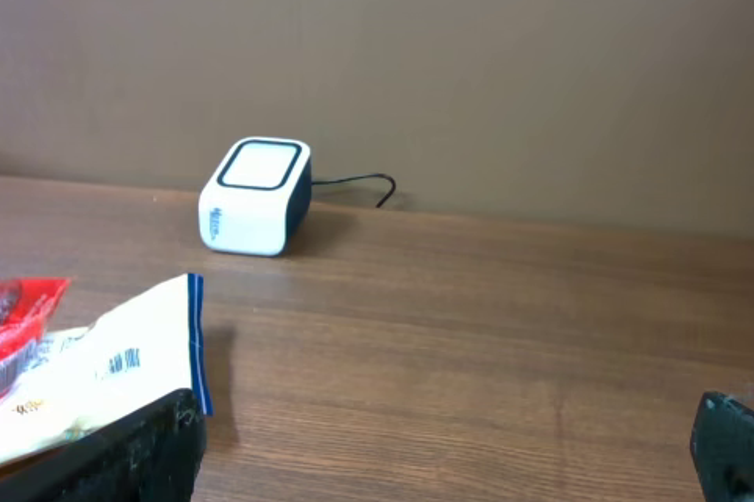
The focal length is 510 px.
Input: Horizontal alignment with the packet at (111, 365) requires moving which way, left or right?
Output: From what I can see, left.
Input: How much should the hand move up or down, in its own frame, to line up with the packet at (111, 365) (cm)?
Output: For the arm to point straight at the packet at (111, 365), its up/down shift in the end effector's frame is 12.1cm down.
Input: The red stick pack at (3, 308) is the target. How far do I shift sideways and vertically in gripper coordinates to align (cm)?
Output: The sideways and vertical offset from the gripper's axis to the red stick pack at (3, 308) is 27.6cm to the left and 10.3cm down.
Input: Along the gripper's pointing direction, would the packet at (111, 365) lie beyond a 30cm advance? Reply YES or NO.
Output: NO
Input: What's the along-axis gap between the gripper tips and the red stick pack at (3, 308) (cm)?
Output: It's 18.8cm.
